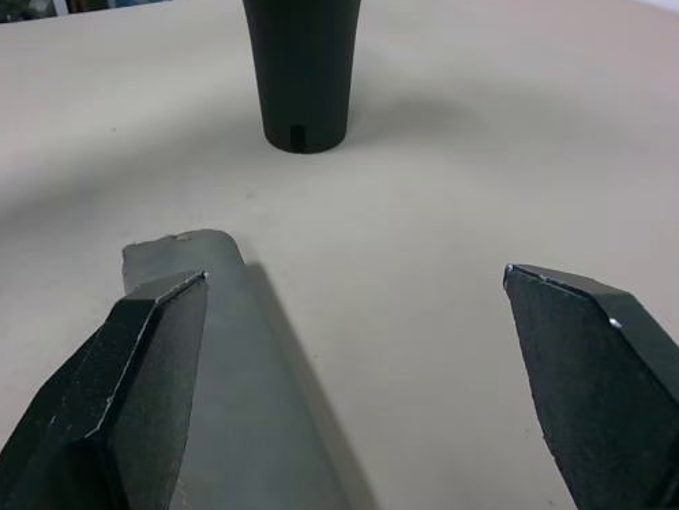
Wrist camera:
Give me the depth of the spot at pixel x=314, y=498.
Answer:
15.7 cm or so.
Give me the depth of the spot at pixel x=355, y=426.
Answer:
19.8 cm or so.
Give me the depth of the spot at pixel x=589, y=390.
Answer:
7.9 cm or so.
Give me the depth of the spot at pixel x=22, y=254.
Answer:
26.4 cm or so.
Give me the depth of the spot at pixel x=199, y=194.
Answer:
30.7 cm or so.
